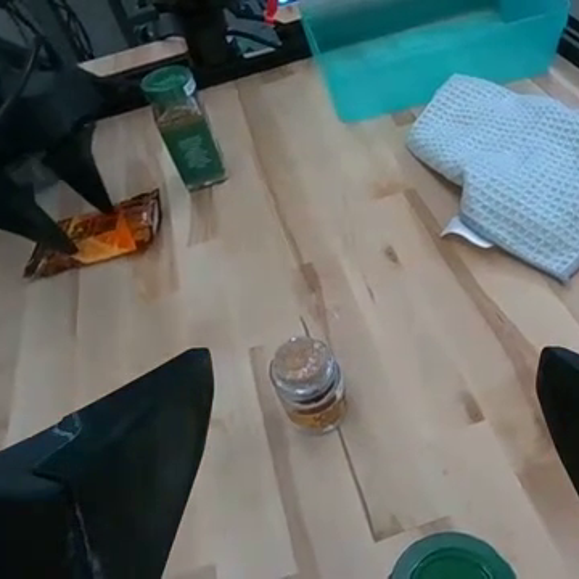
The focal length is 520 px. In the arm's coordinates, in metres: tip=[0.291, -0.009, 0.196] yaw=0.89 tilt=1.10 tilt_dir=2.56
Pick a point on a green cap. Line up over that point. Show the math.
Green cap: at (449, 555)
Spot straight below the gripper: (423, 531)
Offset right in the picture: about 0.008 m
Offset up in the picture: about -0.009 m
Picture right, in the arm's axes = (cos(yaw), sin(yaw)) = (cos(0.89), sin(0.89)) = (0.629, 0.777)
Picture up, in the arm's axes = (-sin(yaw), cos(yaw)) = (-0.777, 0.629)
Move = offset right * picture right + offset up * picture up = 0.008 * (0.629, 0.777) + (-0.009) * (-0.777, 0.629) = (0.012, 0.001) m
New position = tip + move = (0.291, -0.009) + (0.012, 0.001) = (0.303, -0.008) m
Distance to move = sqrt(0.012^2 + 0.001^2) = 0.012 m
Lined up to begin with (within 0.02 m)? 0.012 < 0.02, so yes
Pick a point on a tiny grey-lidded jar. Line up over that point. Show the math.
Tiny grey-lidded jar: at (306, 377)
Spot straight below the gripper: (423, 531)
Offset right in the picture: about -0.059 m
Offset up in the picture: about 0.099 m
Picture right, in the arm's axes = (cos(yaw), sin(yaw)) = (cos(0.89), sin(0.89)) = (0.629, 0.777)
Picture up, in the arm's axes = (-sin(yaw), cos(yaw)) = (-0.777, 0.629)
Move = offset right * picture right + offset up * picture up = -0.059 * (0.629, 0.777) + 0.099 * (-0.777, 0.629) = (-0.114, 0.016) m
New position = tip + move = (0.291, -0.009) + (-0.114, 0.016) = (0.177, 0.007) m
Distance to move = sqrt((-0.114)^2 + 0.016^2) = 0.115 m
Lined up to begin with (within 0.02 m)? 0.115 >= 0.02, so no
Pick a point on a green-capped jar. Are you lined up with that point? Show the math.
Green-capped jar: at (168, 86)
Spot straight below the gripper: (423, 531)
Offset right in the picture: about -0.180 m
Offset up in the picture: about 0.365 m
Picture right, in the arm's axes = (cos(yaw), sin(yaw)) = (cos(0.89), sin(0.89)) = (0.629, 0.777)
Picture up, in the arm's axes = (-sin(yaw), cos(yaw)) = (-0.777, 0.629)
Move = offset right * picture right + offset up * picture up = -0.180 * (0.629, 0.777) + 0.365 * (-0.777, 0.629) = (-0.397, 0.090) m
New position = tip + move = (0.291, -0.009) + (-0.397, 0.090) = (-0.106, 0.081) m
Distance to move = sqrt((-0.397)^2 + 0.090^2) = 0.407 m
Lined up (within 0.02 m)? 0.407 >= 0.02, so no
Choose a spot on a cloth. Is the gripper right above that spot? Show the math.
Cloth: at (542, 160)
Spot straight below the gripper: (423, 531)
Offset right in the picture: about 0.123 m
Offset up in the picture: about 0.303 m
Picture right, in the arm's axes = (cos(yaw), sin(yaw)) = (cos(0.89), sin(0.89)) = (0.629, 0.777)
Picture up, in the arm's axes = (-sin(yaw), cos(yaw)) = (-0.777, 0.629)
Move = offset right * picture right + offset up * picture up = 0.123 * (0.629, 0.777) + 0.303 * (-0.777, 0.629) = (-0.158, 0.286) m
New position = tip + move = (0.291, -0.009) + (-0.158, 0.286) = (0.133, 0.277) m
Distance to move = sqrt((-0.158)^2 + 0.286^2) = 0.327 m
Lined up (within 0.02 m)? 0.327 >= 0.02, so no
